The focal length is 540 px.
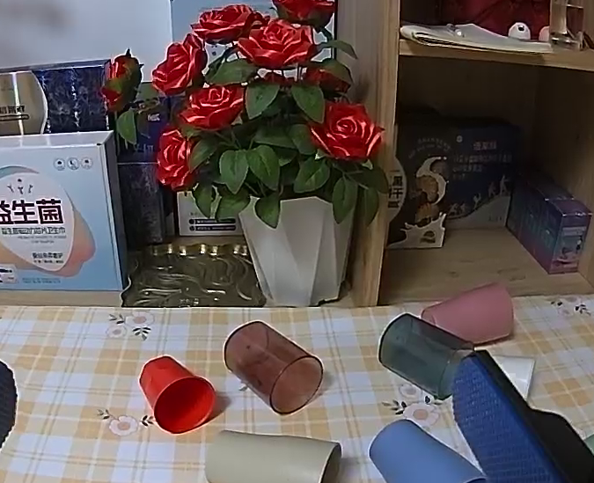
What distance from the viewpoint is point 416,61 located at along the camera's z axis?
960mm

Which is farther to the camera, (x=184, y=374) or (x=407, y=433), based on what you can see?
(x=184, y=374)

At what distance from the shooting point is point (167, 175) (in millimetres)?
633

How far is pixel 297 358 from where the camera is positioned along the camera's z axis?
0.539m

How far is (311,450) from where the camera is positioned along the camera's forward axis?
0.425 m

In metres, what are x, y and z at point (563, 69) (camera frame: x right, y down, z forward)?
(0.505, -0.305, 0.886)

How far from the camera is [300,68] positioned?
0.565m

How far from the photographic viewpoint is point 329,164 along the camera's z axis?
2.045ft

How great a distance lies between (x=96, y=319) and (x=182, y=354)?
0.143 m

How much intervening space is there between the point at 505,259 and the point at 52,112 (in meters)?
0.817

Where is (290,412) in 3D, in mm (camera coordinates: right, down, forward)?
(-4, 183, 563)

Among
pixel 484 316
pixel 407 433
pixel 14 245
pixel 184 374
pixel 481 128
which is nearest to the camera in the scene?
pixel 407 433

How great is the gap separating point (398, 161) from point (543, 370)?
0.419 meters

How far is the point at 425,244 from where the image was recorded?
960 mm

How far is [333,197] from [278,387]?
220 mm

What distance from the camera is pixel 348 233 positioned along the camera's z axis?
75.0 centimetres

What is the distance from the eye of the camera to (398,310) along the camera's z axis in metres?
0.736

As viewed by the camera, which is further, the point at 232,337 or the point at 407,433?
the point at 232,337

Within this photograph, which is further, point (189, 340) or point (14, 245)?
point (14, 245)

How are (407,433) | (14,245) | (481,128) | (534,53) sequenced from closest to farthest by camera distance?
1. (407,433)
2. (534,53)
3. (14,245)
4. (481,128)

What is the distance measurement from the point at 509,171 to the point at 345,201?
20.78 inches

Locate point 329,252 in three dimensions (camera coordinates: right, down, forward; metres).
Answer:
(0.044, 0.016, 0.733)

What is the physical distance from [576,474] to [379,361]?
0.580 meters
